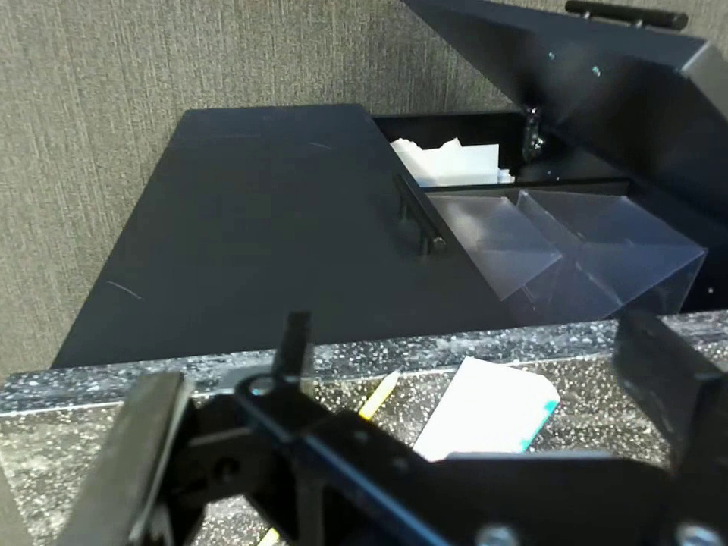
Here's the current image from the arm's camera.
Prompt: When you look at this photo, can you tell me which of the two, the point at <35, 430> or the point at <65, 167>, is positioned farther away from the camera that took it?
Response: point at <65, 167>

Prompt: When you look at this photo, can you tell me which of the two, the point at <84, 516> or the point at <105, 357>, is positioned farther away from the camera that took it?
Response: point at <105, 357>

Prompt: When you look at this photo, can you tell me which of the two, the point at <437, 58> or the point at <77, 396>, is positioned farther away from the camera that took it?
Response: point at <437, 58>

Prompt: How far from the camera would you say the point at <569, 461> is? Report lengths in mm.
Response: 93

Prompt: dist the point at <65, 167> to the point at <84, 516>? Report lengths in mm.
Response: 1171

